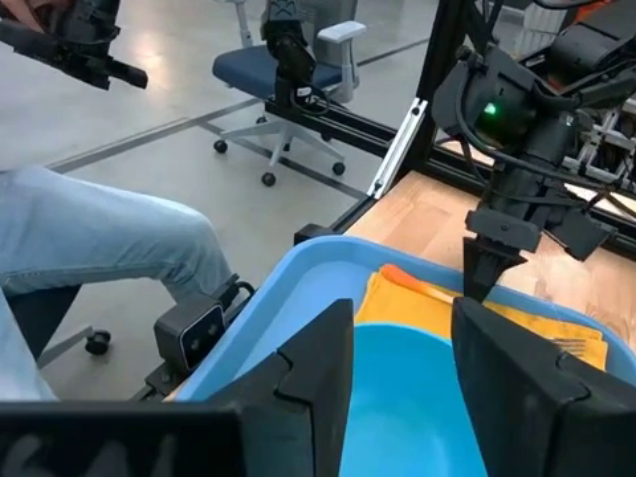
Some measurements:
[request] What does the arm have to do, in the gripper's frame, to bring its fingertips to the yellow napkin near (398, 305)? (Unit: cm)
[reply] 3 centimetres right, 15 centimetres down, 27 centimetres forward
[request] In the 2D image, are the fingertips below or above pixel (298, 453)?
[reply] Above
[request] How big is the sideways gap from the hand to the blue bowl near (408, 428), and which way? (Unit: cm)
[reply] 2 centimetres right
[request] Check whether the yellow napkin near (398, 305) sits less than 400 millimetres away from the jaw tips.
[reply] Yes
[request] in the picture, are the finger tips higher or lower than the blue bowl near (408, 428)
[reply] Higher
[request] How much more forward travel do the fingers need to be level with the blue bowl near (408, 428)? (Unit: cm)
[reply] 13 centimetres
